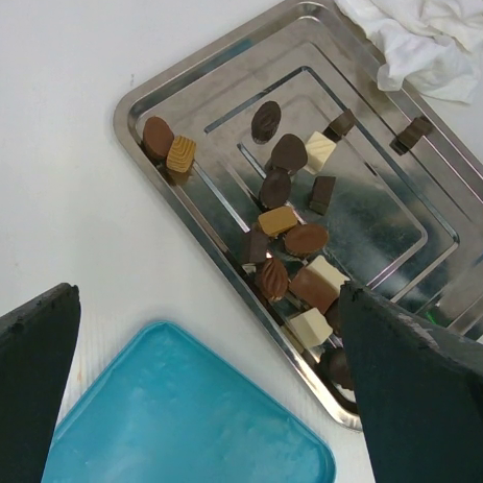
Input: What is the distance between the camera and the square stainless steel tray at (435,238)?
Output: About 0.402m from the camera.
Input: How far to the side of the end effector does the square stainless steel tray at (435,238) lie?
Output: 0.202m right to line up with the square stainless steel tray at (435,238).
